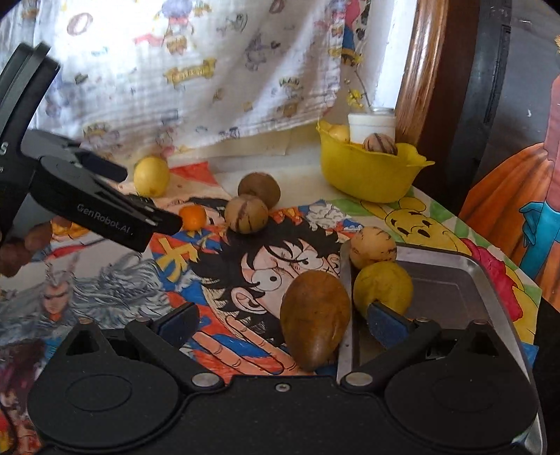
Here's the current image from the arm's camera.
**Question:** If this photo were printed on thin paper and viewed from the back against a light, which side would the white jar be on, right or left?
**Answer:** left

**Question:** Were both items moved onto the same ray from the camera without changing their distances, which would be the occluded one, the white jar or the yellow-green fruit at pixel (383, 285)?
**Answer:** the white jar

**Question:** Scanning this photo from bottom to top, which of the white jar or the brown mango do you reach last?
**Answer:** the white jar

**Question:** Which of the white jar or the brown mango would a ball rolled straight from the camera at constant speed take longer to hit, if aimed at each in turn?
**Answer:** the white jar

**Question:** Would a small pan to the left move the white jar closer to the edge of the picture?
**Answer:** yes

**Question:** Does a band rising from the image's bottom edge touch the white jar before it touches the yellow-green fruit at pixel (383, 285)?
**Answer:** no

